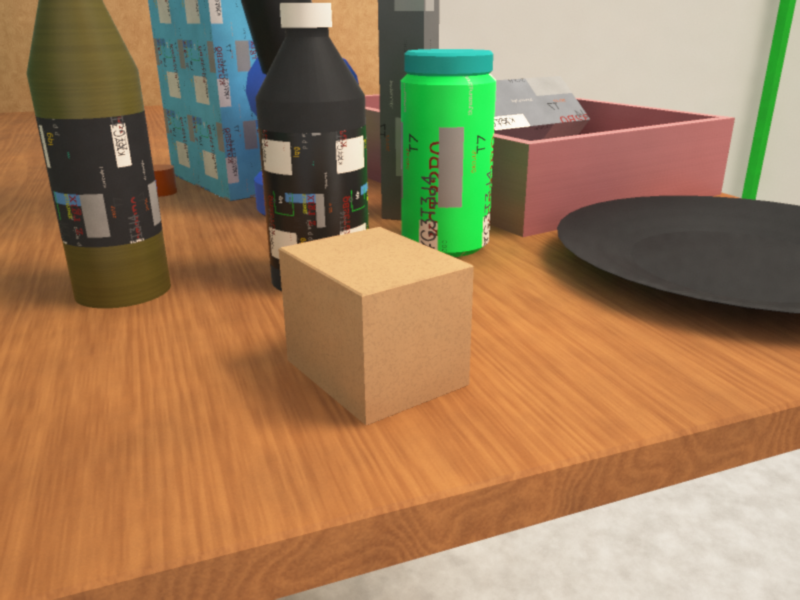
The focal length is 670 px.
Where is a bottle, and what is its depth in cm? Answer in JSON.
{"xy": [311, 137], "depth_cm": 39.3}
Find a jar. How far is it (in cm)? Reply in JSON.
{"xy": [447, 148], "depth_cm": 46.3}
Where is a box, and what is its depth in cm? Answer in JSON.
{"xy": [377, 320], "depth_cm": 27.9}
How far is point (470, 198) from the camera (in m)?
0.480
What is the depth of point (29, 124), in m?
1.150
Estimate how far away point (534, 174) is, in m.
0.529
